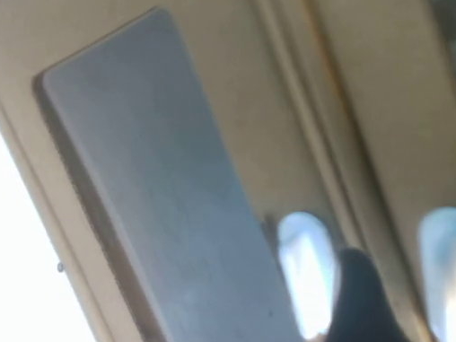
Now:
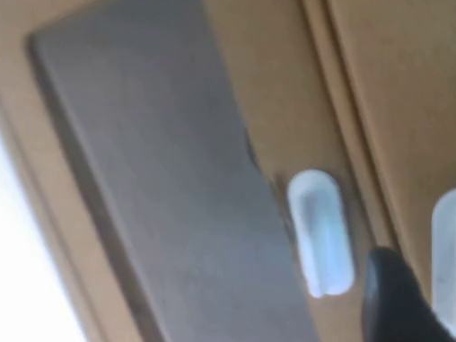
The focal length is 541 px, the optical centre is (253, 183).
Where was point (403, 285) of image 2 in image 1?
on the gripper
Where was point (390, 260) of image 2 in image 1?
on the gripper
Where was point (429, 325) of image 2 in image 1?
on the gripper
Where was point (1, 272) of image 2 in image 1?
out of view
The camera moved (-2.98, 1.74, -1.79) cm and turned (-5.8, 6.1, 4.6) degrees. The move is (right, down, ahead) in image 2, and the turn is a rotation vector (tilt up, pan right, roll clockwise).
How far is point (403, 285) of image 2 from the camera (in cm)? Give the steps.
Match in image 1: it moves with the camera, so can't triangulate
Depth ≈ 9.5 cm
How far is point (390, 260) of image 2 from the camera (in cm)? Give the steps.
Match in image 1: it moves with the camera, so can't triangulate
Depth ≈ 10.6 cm
